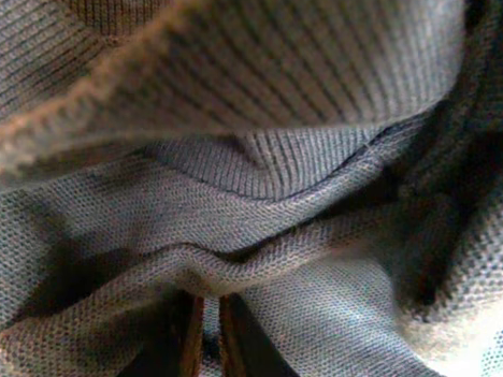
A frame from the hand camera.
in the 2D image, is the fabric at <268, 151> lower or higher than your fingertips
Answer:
higher
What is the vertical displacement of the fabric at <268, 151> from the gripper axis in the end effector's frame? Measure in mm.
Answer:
up: 47
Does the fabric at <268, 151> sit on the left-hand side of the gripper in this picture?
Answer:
no
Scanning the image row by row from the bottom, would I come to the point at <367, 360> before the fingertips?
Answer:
yes
